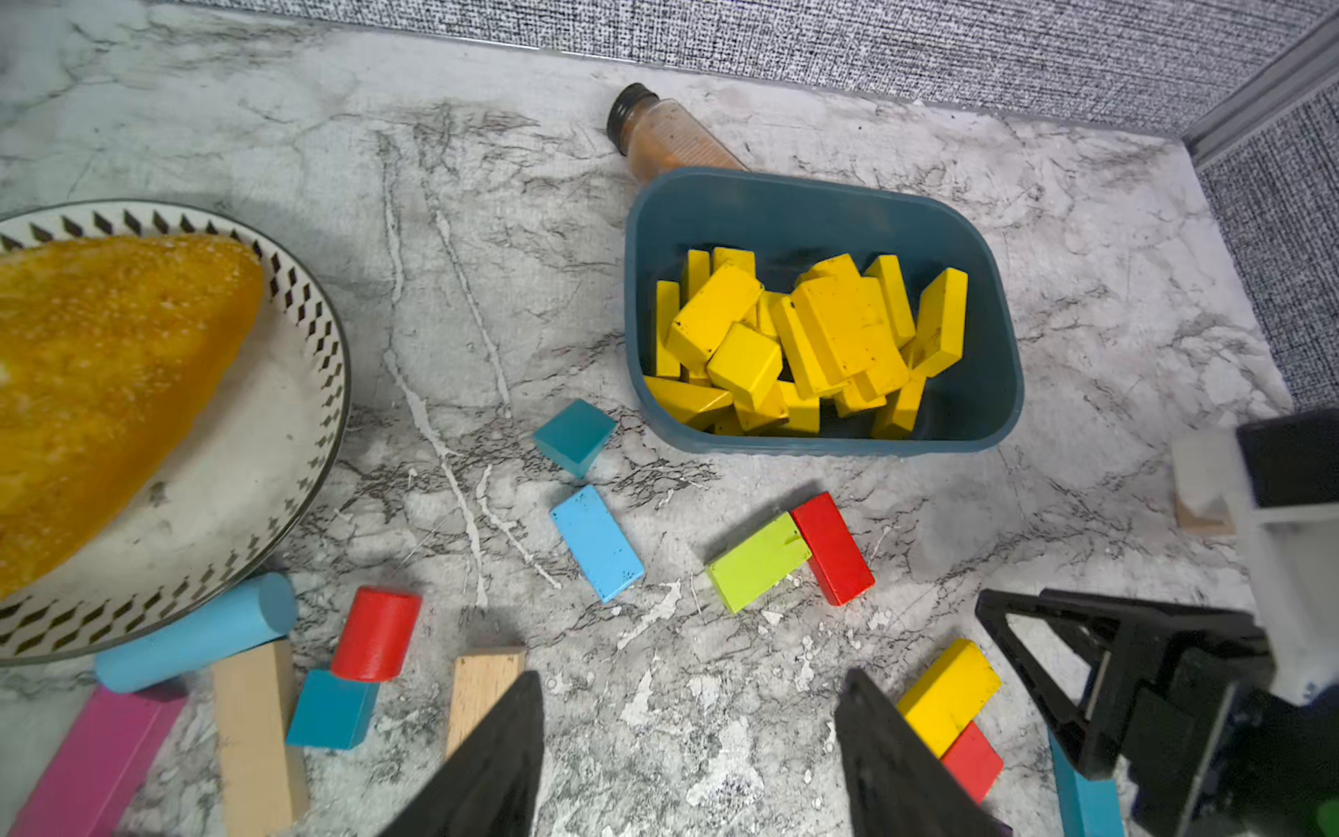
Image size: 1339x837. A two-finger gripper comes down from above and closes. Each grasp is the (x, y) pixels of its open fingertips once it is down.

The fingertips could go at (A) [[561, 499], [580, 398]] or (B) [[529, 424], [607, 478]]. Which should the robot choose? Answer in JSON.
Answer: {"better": "B", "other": "slips"}

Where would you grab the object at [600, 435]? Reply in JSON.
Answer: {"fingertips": [[529, 418], [612, 476]]}

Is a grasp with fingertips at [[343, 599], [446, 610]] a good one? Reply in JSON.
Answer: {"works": true}

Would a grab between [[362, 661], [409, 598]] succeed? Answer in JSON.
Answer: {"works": false, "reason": "too_narrow"}

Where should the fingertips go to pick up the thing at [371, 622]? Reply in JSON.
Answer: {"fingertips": [[335, 619], [439, 639]]}

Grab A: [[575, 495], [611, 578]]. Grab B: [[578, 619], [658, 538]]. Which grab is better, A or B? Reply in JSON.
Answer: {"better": "B", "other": "finger_hits_object"}

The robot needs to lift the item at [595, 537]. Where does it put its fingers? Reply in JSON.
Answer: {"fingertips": [[557, 571], [633, 517]]}

